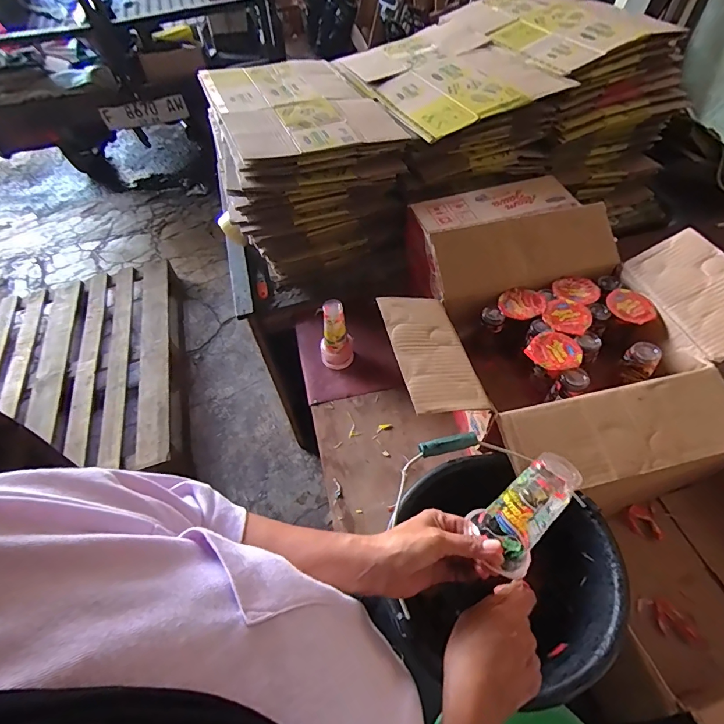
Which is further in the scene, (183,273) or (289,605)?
(183,273)

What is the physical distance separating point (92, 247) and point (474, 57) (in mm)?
2156

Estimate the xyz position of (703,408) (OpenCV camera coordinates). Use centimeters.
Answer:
(46.1, 6.3, 56.0)

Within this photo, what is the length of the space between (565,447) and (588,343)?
18.4cm

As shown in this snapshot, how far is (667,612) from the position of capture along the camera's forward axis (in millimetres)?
621

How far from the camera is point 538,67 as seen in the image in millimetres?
960

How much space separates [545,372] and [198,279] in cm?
198.3

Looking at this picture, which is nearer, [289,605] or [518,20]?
[289,605]

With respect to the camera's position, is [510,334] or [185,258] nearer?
[510,334]

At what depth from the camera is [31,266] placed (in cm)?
216.9

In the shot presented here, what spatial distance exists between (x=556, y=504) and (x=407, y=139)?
2.662ft

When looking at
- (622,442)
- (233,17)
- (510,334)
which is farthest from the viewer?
(233,17)

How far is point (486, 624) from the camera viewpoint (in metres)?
0.384

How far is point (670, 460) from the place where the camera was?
21.08 inches

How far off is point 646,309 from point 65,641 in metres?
0.791

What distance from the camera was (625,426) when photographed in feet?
1.820

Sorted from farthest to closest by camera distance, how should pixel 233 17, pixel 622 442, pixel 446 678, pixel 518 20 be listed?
pixel 233 17 → pixel 518 20 → pixel 622 442 → pixel 446 678

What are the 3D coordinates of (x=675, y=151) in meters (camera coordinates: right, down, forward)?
(0.845, -0.567, 1.116)

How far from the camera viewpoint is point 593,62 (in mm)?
939

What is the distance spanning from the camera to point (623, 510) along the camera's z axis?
702mm

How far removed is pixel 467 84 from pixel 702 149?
68.5cm

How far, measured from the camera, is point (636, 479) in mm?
545

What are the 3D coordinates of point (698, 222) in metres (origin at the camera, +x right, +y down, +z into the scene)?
(0.928, -0.384, 1.142)
